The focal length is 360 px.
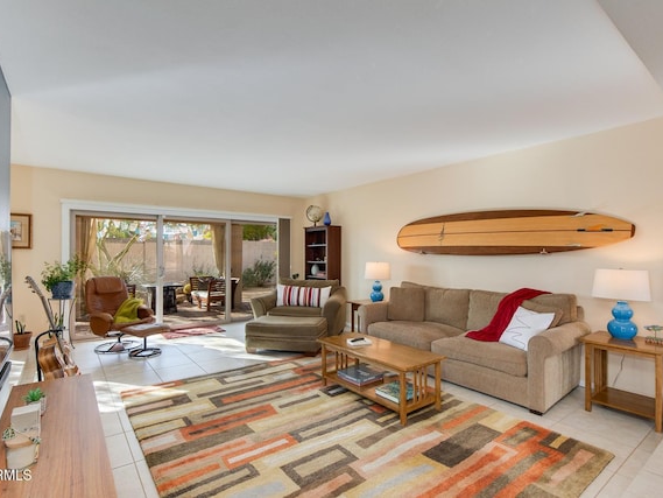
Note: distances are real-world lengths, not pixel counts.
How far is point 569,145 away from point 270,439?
3.72 metres

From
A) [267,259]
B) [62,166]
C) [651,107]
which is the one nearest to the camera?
[651,107]

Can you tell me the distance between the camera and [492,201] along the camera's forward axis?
13.6 feet

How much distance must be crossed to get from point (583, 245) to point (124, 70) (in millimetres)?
3971

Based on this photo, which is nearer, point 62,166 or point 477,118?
point 477,118

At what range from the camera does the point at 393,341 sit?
12.8 ft

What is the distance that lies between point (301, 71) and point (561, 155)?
9.19 feet

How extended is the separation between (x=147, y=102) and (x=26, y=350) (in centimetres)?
357

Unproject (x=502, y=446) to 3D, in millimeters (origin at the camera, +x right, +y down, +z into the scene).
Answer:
(1129, 1304, 2394)

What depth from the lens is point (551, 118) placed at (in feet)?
9.86

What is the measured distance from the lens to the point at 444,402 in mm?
3030

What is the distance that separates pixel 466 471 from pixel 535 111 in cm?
263

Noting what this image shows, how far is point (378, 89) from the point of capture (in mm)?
2460

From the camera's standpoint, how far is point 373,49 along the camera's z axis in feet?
6.49

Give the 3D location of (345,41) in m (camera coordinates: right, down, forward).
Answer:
(0.07, -1.11, 1.90)

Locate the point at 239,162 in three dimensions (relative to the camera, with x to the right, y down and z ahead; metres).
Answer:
(-1.13, -1.06, 4.31)

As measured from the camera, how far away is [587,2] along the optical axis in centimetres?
161

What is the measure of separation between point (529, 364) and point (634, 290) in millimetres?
945

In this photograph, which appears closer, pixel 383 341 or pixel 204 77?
pixel 204 77

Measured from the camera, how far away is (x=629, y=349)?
2682mm

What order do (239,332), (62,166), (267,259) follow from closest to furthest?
(62,166)
(239,332)
(267,259)

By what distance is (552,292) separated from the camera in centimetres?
365

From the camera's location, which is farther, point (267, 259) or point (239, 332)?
point (267, 259)
